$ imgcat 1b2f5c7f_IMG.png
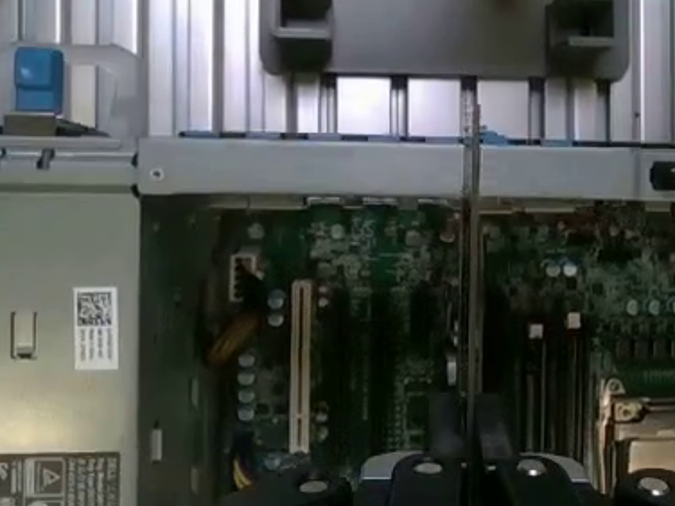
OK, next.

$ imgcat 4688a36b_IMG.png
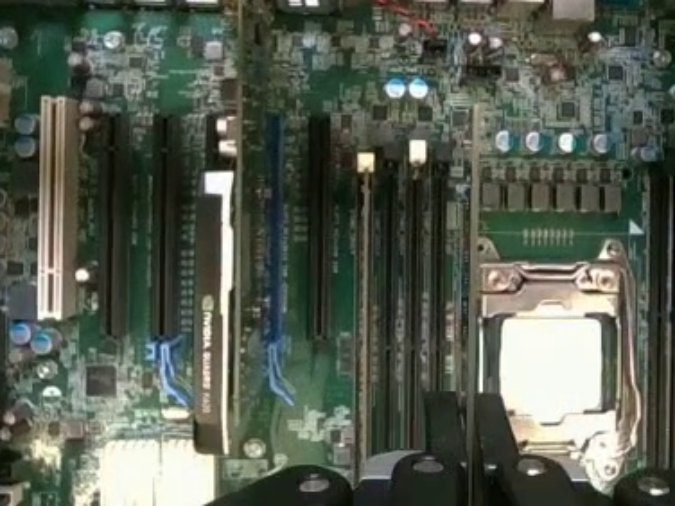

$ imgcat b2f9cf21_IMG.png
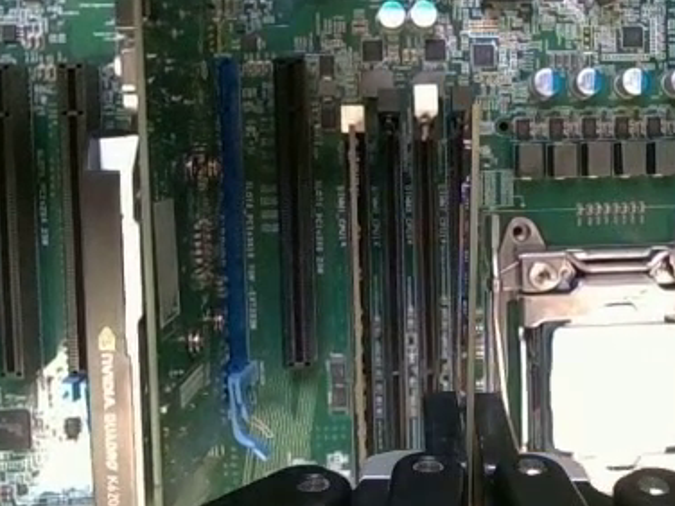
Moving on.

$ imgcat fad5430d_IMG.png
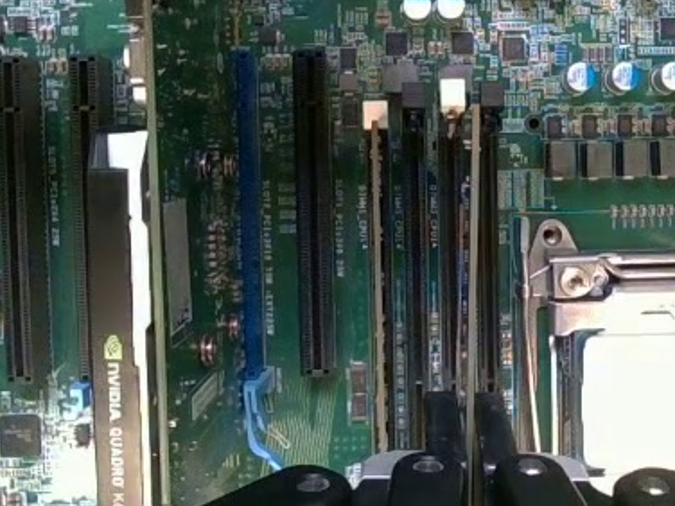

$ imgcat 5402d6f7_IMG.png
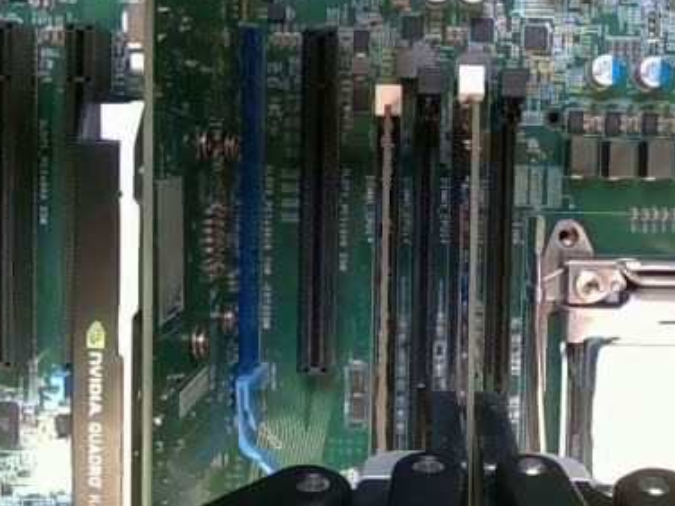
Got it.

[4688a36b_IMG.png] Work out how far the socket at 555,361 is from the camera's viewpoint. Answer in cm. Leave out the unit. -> 28.8
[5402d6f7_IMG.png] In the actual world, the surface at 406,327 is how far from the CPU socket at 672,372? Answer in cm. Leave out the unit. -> 7.2
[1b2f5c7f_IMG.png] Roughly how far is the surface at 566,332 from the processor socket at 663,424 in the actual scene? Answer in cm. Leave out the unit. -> 7.5
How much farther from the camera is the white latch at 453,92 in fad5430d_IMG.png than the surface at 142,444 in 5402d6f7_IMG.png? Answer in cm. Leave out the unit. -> 4.8
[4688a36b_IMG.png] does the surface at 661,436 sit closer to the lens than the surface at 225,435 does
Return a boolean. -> false
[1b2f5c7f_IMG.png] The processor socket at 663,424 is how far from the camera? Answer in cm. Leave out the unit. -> 37.5
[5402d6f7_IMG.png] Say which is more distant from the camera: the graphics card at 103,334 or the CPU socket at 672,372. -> CPU socket
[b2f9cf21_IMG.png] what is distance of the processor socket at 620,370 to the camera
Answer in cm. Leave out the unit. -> 20.7
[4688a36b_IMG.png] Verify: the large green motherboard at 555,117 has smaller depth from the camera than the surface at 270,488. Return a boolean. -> false
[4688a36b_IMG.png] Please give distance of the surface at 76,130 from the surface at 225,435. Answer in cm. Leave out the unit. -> 13.6
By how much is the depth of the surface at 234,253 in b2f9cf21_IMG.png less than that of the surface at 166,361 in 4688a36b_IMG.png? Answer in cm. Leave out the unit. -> 7.1
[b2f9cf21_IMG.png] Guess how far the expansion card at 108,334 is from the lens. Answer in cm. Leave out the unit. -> 14.8
